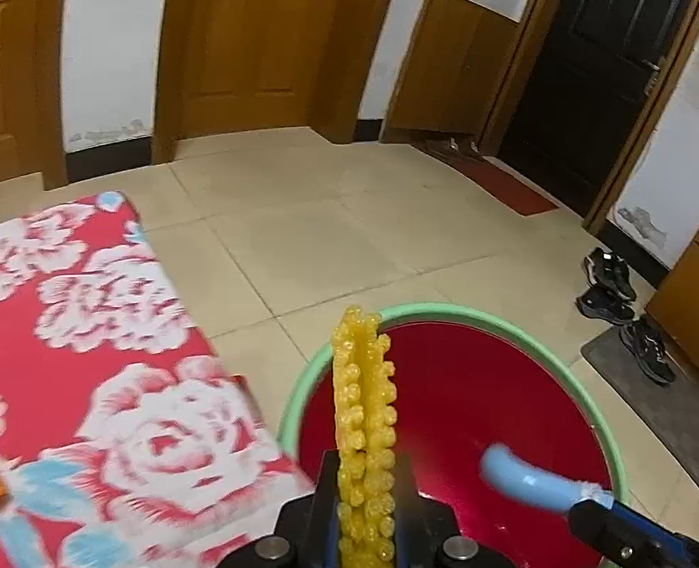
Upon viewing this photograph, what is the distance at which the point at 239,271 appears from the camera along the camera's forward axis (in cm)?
116.4

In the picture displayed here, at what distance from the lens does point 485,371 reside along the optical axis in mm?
345

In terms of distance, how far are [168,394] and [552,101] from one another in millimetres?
2616

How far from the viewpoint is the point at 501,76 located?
2262mm

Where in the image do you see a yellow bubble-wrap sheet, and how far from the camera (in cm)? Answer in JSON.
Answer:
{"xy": [364, 451], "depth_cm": 10.0}

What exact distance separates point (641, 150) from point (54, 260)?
228.6cm

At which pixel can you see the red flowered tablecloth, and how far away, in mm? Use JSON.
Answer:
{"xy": [152, 423], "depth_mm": 184}

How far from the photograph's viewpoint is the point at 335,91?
6.493 feet

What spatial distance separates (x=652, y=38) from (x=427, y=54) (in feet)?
4.00

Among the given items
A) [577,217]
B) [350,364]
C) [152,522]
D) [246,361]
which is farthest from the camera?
[577,217]

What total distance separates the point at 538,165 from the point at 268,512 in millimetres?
2636

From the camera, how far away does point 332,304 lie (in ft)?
3.72

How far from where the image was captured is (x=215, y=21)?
1.52 meters

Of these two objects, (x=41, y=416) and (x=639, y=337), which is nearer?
(x=41, y=416)

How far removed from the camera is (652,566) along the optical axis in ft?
0.32

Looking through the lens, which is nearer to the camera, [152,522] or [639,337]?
[152,522]

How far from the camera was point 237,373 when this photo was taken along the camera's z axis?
2.963 ft

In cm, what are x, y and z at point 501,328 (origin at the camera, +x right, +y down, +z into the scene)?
(11.8, 3.3, 32.3)

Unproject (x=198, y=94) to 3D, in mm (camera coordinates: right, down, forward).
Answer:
(-661, -854, 1704)
